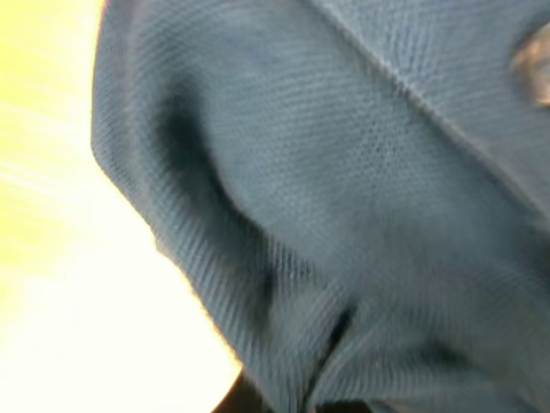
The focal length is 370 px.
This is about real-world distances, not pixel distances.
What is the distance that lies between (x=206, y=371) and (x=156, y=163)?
0.085 meters

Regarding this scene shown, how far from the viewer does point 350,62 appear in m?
0.134

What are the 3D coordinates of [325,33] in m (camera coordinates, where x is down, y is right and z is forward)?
(-0.064, 0.019, 0.136)

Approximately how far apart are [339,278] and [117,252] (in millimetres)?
92

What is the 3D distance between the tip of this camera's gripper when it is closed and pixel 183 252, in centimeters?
5.7

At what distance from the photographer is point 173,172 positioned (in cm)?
14.0

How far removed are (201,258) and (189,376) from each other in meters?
0.056

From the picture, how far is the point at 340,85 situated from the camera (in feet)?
0.440

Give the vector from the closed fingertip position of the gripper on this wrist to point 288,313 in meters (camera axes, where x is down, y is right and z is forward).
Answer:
(0.002, 0.000, 0.029)

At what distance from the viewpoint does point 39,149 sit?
6.45 inches

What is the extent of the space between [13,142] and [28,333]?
83 mm

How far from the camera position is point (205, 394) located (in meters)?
0.152

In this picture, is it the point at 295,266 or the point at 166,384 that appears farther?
the point at 166,384

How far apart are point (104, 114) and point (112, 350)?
0.097 m

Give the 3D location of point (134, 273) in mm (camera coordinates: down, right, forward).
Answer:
(28, -58, 157)

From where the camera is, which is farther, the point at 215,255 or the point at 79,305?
the point at 79,305

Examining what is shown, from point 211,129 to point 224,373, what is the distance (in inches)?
3.80

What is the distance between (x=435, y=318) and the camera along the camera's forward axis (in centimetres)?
12.8

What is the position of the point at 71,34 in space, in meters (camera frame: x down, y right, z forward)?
(-0.071, -0.085, 0.159)

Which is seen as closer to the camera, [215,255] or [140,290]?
[215,255]

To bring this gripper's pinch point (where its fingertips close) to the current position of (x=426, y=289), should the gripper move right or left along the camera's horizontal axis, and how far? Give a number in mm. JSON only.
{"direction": "right", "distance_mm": 49}

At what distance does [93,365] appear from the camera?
0.531ft

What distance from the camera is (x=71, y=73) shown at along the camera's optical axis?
160mm

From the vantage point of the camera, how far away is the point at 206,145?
14.2 centimetres

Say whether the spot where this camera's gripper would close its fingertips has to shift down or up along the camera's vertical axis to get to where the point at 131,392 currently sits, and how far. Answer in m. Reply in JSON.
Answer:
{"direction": "down", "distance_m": 0.044}
